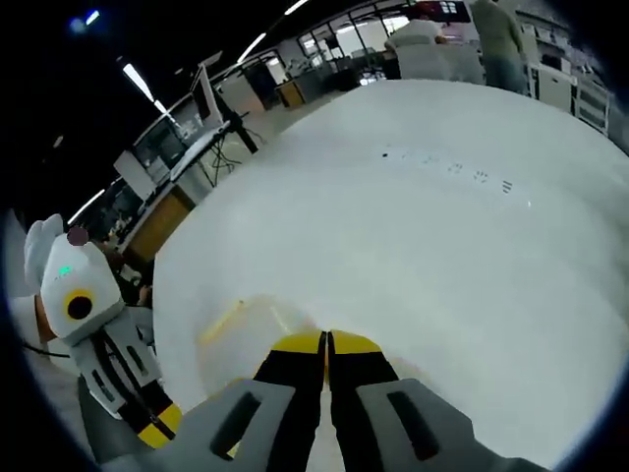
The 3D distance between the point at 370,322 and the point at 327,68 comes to 562.2 cm.
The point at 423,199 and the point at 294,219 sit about 19.3 cm from each other.
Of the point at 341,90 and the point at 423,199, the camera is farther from the point at 341,90.
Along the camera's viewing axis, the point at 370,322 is 18.3 cm out.
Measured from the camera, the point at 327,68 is 384.3 cm away.
